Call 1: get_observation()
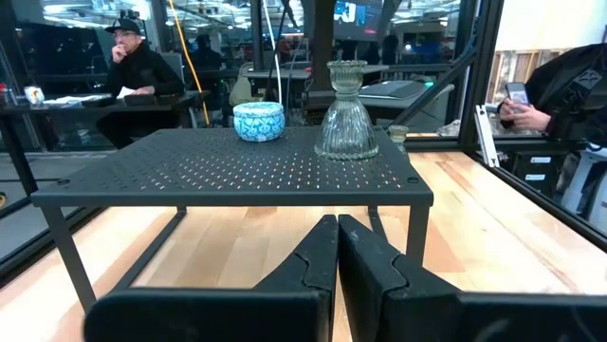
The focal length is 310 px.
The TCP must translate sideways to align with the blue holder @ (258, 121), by 7cm left.
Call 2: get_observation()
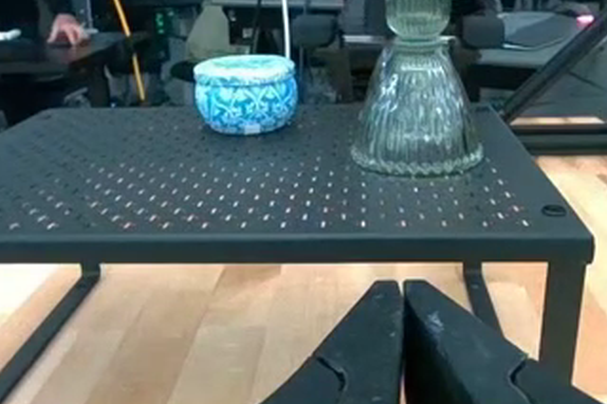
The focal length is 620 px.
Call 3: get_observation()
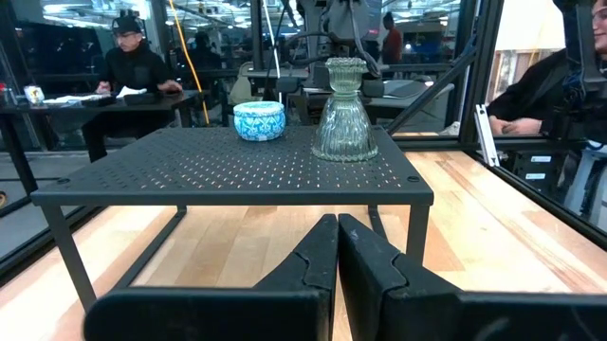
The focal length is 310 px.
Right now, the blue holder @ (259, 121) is 28cm from the gripper tips.
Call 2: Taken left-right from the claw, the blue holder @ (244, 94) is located 7cm left.
